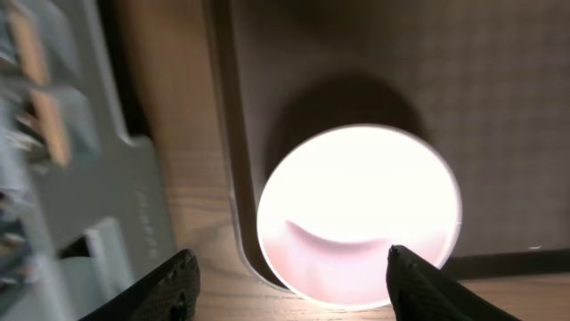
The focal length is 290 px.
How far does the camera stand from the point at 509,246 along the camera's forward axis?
0.233 metres

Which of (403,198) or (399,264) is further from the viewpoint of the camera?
(403,198)

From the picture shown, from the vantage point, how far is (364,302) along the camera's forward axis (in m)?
0.176

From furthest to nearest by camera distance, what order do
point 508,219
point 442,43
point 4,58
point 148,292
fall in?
point 508,219 > point 442,43 > point 4,58 > point 148,292

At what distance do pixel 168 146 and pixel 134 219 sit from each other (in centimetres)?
5.9

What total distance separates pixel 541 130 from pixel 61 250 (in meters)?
0.305

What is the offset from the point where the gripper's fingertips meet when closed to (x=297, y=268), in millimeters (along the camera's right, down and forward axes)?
(7, 39, 100)

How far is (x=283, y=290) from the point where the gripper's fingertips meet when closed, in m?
0.171

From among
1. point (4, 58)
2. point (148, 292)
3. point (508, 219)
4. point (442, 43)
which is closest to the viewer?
point (148, 292)

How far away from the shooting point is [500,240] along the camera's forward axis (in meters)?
0.231

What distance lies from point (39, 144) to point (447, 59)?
23.7 centimetres

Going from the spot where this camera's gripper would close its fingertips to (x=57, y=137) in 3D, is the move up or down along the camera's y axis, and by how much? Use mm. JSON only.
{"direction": "up", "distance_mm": 45}

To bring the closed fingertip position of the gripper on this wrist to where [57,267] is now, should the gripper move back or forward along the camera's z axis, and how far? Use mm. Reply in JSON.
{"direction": "forward", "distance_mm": 34}

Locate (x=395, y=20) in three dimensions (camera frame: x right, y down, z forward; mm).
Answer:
(72, -94, 192)

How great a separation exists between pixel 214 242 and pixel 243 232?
2.7 centimetres

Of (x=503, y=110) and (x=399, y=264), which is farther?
(x=503, y=110)

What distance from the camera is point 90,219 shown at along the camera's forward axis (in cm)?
14.9

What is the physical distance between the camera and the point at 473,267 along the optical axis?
235 millimetres

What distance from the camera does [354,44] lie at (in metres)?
0.196

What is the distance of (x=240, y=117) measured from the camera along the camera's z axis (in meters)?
0.210

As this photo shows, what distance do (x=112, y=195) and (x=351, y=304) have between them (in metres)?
0.157

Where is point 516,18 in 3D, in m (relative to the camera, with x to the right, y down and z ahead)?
(0.151, -0.095, 0.190)

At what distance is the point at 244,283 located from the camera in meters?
0.247

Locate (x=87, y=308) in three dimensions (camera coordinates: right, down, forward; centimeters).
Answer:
(-10.1, 7.4, 14.4)

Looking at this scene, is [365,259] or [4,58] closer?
[4,58]

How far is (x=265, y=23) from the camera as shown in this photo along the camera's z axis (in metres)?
0.193

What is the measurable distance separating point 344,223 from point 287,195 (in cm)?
5.0
